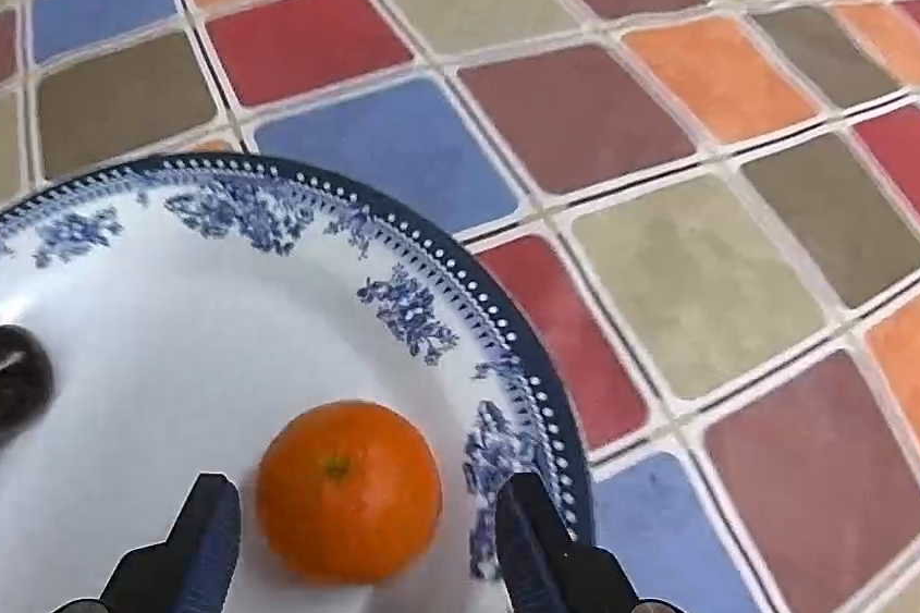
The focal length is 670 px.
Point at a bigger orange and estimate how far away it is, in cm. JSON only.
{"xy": [347, 491], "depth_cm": 12.9}
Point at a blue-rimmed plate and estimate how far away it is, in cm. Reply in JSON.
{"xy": [203, 299], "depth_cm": 18.4}
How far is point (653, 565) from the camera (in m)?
0.148
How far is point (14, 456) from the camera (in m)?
0.164
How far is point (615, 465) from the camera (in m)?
0.161
